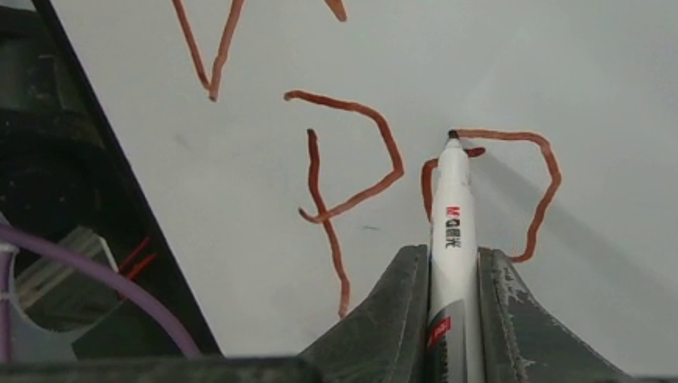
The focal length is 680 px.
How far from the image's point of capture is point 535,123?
18.0 cm

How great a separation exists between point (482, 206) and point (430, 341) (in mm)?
95

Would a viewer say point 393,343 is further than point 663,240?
No

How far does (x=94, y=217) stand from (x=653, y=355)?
0.268 meters

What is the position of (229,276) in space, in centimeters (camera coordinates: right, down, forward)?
(-3.8, 3.0, 25.9)

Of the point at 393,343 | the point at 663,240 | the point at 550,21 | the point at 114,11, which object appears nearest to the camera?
the point at 393,343

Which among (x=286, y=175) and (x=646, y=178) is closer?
(x=646, y=178)

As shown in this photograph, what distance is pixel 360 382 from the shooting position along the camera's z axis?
77mm

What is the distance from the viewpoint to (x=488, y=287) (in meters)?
0.113

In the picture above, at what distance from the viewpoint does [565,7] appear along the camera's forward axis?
15.9 centimetres

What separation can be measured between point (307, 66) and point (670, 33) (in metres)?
0.099

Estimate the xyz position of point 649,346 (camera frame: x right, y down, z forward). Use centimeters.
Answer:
(10.1, 5.1, 20.9)

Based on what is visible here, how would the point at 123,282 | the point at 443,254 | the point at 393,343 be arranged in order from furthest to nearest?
1. the point at 123,282
2. the point at 443,254
3. the point at 393,343

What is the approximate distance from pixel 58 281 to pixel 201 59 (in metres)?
0.276

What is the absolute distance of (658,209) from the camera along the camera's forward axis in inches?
7.10

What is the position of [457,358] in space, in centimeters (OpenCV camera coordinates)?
(1.9, 2.7, 10.9)

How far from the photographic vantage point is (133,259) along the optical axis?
401 millimetres

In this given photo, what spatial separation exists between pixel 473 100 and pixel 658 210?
0.203ft

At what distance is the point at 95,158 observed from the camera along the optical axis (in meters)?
0.332

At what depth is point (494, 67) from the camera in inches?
6.89

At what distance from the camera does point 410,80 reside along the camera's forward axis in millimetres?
187

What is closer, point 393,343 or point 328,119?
point 393,343

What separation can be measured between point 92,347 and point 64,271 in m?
0.048
